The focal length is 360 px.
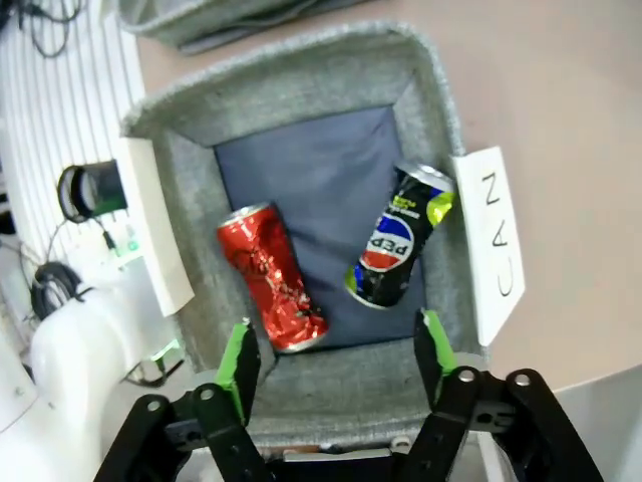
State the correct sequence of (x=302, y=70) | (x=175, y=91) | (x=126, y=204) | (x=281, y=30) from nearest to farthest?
(x=175, y=91) → (x=302, y=70) → (x=281, y=30) → (x=126, y=204)

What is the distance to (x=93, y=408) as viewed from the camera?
294mm

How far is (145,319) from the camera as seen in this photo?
410 millimetres

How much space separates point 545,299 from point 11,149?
89.3 centimetres

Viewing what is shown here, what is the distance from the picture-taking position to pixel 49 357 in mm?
277

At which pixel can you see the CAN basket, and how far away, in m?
(301, 74), 0.257 m

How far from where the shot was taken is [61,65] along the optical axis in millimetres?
456

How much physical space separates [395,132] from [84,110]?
1.629ft

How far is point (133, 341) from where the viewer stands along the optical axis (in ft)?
1.243

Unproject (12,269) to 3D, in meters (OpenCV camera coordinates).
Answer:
(-0.647, 0.045, 0.571)

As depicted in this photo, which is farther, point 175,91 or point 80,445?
point 80,445

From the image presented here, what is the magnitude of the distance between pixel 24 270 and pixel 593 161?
0.943 meters

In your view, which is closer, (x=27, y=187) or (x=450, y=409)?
(x=450, y=409)

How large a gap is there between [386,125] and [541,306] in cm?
23.6

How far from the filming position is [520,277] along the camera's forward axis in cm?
27.3

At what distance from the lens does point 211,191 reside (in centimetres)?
31.7

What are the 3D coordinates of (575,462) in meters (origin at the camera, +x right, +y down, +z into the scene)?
(0.060, 0.050, 0.060)

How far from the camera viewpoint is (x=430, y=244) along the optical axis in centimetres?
30.4
